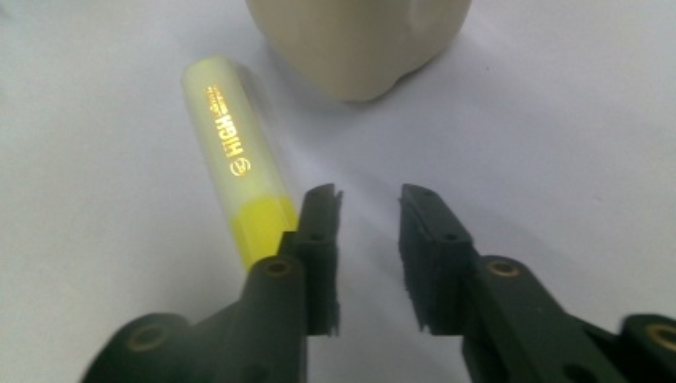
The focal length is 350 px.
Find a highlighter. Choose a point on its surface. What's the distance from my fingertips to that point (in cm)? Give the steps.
Where the fingertips would meet: pixel (364, 211), depth: about 11.2 cm
Highlighter: pixel (254, 198), depth: about 12.7 cm
Ahead = object depth - fingertip depth = 12.7 - 11.2 = 1.5 cm
Right of the fingertips: about -3.9 cm
Down from the fingertips: about -0.4 cm
Total distance = sqrt(ahead^2 + right^2 + down^2) = sqrt(1.5^2 + (-3.9)^2 + (-0.4)^2) = 4.2 cm
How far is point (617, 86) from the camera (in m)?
0.151
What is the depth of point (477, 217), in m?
0.133
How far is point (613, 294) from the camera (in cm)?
11.9
